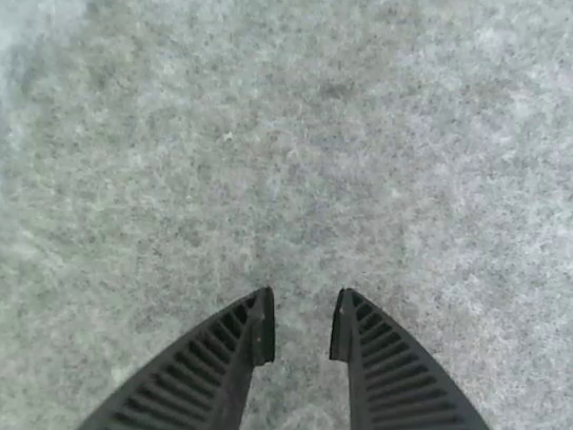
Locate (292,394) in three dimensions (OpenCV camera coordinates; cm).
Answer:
(0.2, 5.1, 13.3)

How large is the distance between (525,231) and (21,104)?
15.1cm

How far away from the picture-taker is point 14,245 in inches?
5.08

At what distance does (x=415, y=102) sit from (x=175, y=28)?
7.5 centimetres

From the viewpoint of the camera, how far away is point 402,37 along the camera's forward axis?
0.149 m

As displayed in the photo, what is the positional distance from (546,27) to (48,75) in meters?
0.154

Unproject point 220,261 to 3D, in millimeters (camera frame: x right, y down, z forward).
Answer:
(-19, 13, 135)

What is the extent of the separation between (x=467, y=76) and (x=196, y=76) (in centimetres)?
8.4

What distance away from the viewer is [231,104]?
0.140 metres

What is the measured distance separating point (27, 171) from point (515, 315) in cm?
14.7

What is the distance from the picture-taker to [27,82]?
0.440 ft

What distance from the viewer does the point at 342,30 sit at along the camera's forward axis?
0.147m

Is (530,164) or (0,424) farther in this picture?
(530,164)

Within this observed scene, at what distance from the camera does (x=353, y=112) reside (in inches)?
5.68

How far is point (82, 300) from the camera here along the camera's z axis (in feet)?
0.425

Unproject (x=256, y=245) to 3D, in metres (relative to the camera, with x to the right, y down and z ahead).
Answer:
(-0.009, 0.009, 0.136)

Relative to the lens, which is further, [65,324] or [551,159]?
[551,159]

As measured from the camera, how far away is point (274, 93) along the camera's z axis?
14.2 centimetres

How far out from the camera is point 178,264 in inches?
5.25
